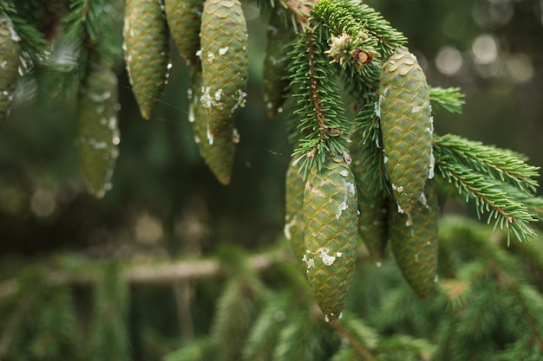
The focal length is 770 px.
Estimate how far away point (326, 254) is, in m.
0.468
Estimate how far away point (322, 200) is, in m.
0.479
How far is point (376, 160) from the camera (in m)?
0.539
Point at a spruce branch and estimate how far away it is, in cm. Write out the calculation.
Pixel: (316, 102)
Opposite edges: (309, 29), (321, 166)
Size in pixels = sqrt((321 - 309)^2 + (166 - 29)^2) = 138 px
Actual size ≈ 9.2 cm
Distance = focal length * actual size / size in pixels = 770 * 9.2 / 138 = 51.3 cm
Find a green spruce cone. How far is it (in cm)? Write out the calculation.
Pixel: (405, 126)
Opposite edges: (402, 48), (408, 211)
Size in pixels = sqrt((408 - 402)^2 + (211 - 48)^2) = 163 px
Actual size ≈ 10.3 cm
Distance = focal length * actual size / size in pixels = 770 * 10.3 / 163 = 48.7 cm
